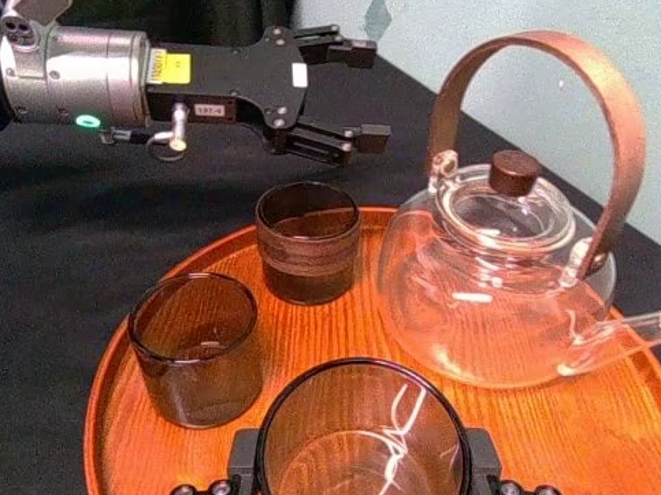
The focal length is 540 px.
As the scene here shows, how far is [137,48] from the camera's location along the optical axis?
33.1 cm

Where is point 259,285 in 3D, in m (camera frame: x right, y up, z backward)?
(-0.052, -0.028, -0.394)

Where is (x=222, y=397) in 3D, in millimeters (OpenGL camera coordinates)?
(-57, -80, -282)

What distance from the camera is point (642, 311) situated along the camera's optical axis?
37.7 cm

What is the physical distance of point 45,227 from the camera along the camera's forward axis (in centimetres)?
44.9

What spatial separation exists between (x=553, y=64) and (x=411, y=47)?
9.96 inches

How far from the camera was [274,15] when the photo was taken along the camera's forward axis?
3.198 ft

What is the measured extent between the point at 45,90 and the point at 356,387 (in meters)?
0.26

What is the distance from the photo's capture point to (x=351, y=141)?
1.113 ft

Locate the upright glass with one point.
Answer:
(366, 457)

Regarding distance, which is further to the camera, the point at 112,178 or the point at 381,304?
the point at 112,178

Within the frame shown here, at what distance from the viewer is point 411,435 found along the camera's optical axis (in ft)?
0.63

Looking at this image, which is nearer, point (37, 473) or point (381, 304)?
point (37, 473)

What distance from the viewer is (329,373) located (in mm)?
185

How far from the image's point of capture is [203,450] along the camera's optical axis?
0.28m

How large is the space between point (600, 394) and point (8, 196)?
49.7cm

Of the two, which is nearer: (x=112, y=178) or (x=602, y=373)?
(x=602, y=373)

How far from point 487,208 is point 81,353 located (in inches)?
10.46
